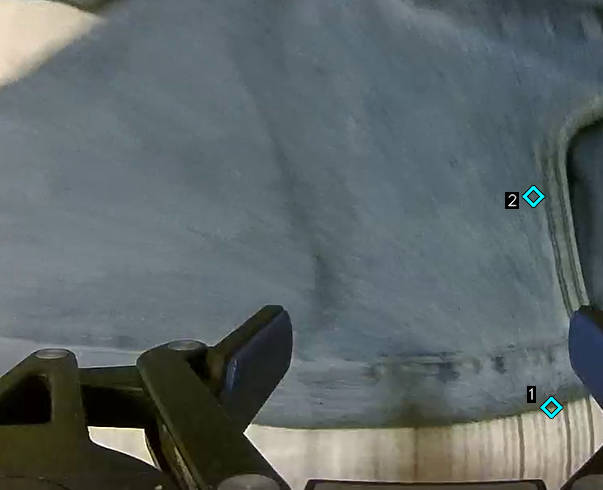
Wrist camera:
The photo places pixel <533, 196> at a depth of twenty-three centimetres.
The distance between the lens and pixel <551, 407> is twenty-two centimetres.
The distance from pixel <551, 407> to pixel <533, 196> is eight centimetres.
